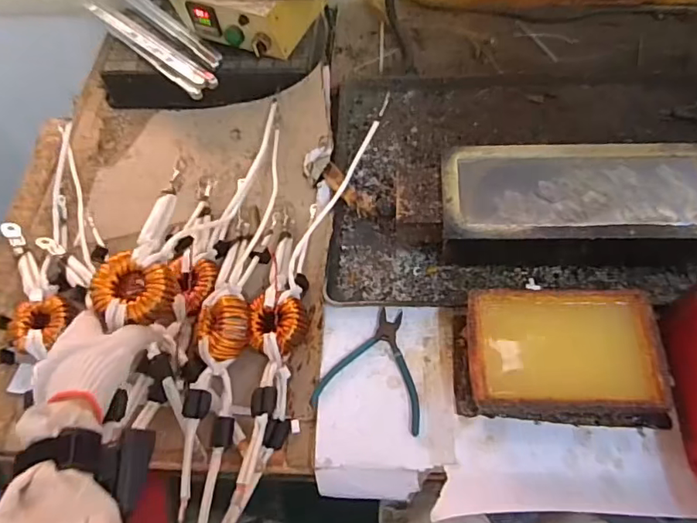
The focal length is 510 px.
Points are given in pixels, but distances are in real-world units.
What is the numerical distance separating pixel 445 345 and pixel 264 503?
2.845ft

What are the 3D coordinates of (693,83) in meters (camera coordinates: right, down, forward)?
(0.555, -0.287, 0.769)

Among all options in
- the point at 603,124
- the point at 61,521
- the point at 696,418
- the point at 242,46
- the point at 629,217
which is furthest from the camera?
the point at 242,46

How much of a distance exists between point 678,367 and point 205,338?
0.55 meters

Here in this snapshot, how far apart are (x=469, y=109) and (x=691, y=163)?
0.32 metres

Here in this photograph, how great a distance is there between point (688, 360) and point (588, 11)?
0.71 m

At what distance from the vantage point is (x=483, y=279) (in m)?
0.64

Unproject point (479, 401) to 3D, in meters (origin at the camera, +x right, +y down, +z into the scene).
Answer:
(0.134, 0.143, 0.508)

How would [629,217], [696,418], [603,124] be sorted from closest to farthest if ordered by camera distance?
[696,418]
[629,217]
[603,124]

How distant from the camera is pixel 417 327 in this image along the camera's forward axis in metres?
0.63

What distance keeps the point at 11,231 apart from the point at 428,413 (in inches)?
25.61

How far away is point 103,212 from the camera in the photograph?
789mm

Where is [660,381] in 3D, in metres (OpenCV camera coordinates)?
(0.320, 0.123, 0.494)

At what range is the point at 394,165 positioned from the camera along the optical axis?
0.75 meters

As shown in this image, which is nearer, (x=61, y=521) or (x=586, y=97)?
(x=61, y=521)

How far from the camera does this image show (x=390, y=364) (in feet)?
1.99

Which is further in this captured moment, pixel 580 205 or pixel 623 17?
pixel 623 17

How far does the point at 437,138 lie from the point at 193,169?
38.5 centimetres

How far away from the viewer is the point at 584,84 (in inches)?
31.32

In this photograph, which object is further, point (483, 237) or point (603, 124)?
point (603, 124)

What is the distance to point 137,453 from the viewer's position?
1.547ft

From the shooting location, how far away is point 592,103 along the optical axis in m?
0.76

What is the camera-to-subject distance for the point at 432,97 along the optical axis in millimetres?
808
